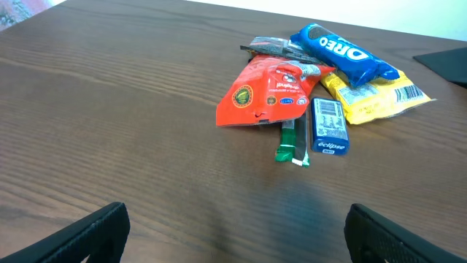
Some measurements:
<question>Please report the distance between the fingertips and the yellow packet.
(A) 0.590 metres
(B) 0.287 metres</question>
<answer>B</answer>
